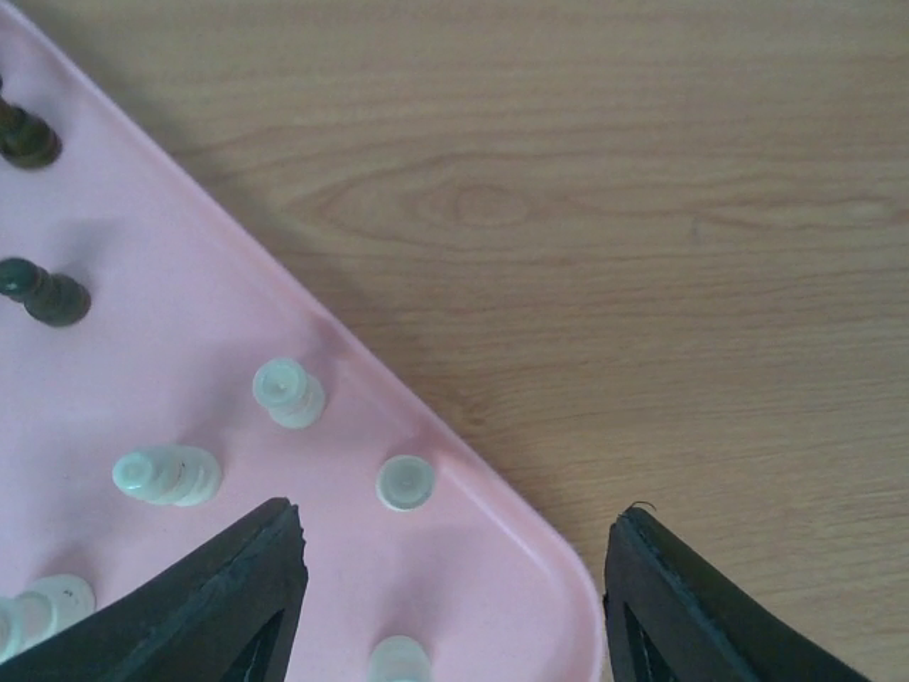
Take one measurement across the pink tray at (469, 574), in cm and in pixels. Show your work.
Actual span ≈ 9.9 cm
Edge pixels: (75, 572), (327, 312)
Apparent span = √((327 - 75)² + (572 - 312)²) = 362 px
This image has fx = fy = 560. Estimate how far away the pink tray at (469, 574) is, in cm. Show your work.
Distance = focal length × actual span / apparent span = 560 × 9.9 / 362 = 15.3 cm
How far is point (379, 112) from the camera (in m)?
0.205
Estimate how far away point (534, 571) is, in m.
0.166
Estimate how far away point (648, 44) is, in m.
0.229
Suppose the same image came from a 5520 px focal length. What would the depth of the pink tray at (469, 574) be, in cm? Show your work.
Distance = focal length × actual span / apparent span = 5520 × 9.9 / 362 = 151.0 cm
